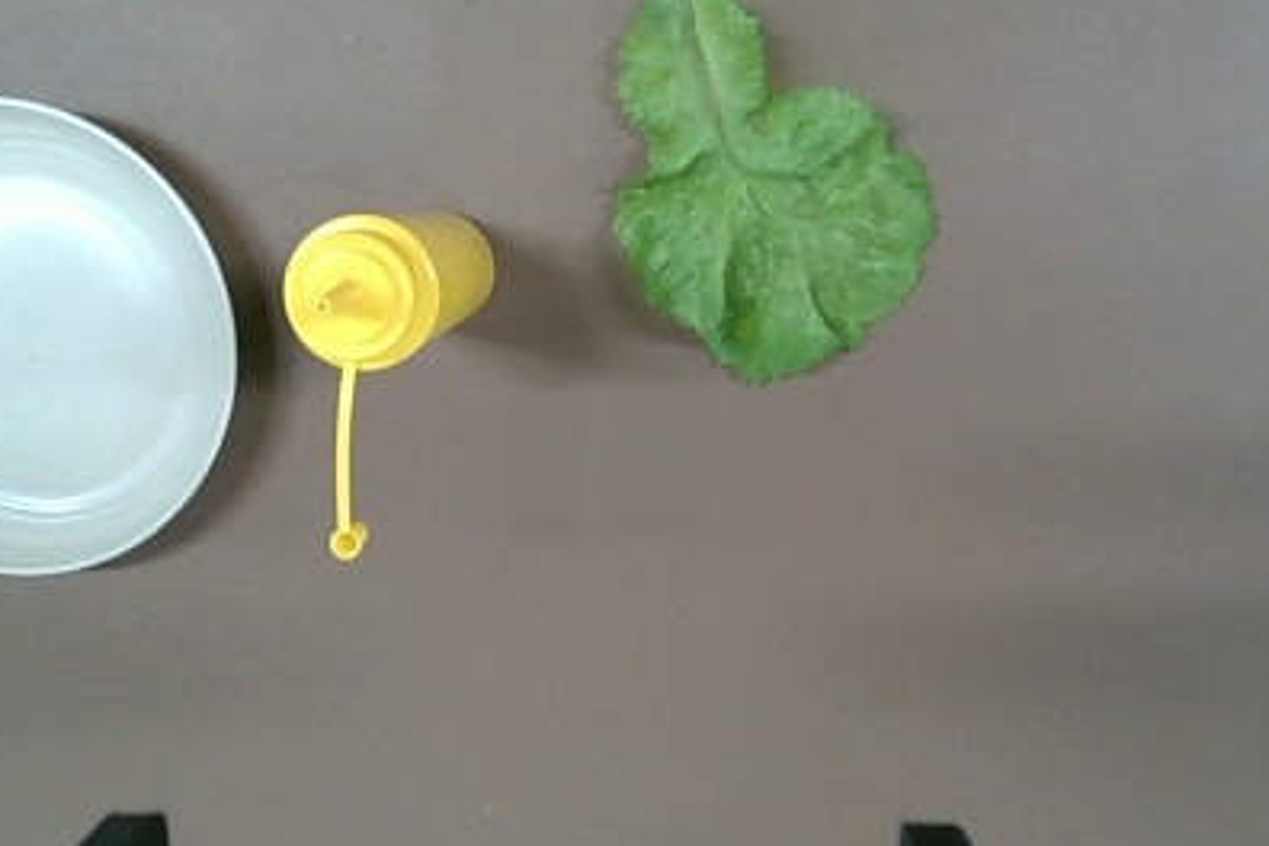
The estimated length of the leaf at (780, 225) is 144 mm.
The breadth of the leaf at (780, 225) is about 100 mm.
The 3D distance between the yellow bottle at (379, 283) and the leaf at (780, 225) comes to 187 mm.
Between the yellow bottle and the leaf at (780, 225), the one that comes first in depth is the yellow bottle.
